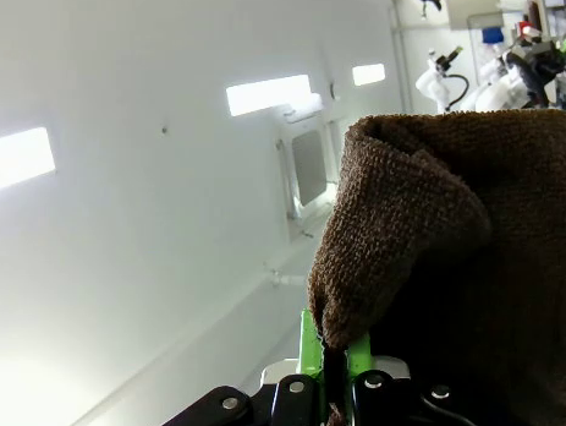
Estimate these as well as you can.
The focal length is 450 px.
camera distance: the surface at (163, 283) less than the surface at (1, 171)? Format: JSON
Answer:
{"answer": false}
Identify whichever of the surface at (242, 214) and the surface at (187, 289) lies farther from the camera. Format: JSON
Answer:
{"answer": "surface at (242, 214)"}
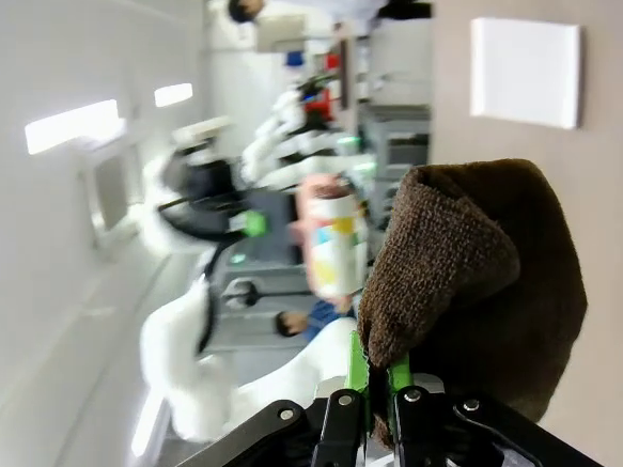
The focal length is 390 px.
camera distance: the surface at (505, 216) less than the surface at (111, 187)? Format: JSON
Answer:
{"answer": true}
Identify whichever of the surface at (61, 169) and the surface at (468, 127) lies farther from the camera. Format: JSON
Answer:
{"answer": "surface at (61, 169)"}
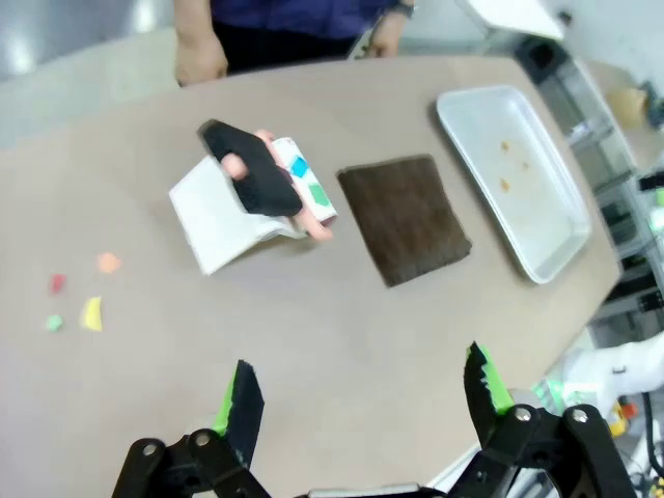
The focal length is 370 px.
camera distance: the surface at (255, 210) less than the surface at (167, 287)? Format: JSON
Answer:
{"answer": true}
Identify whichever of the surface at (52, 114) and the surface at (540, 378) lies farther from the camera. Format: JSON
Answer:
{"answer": "surface at (52, 114)"}
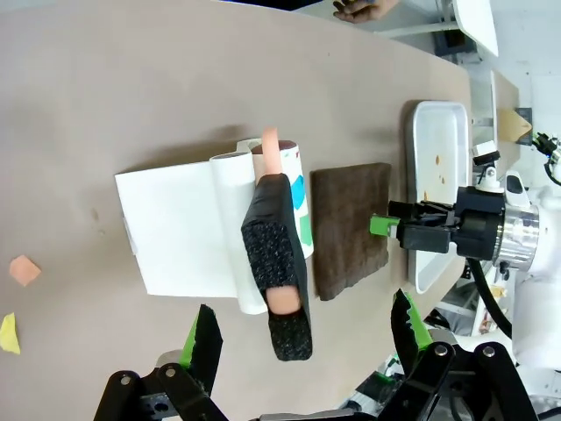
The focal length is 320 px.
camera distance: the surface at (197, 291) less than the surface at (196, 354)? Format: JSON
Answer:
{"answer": false}
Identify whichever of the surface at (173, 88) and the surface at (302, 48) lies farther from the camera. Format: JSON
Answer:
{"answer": "surface at (302, 48)"}
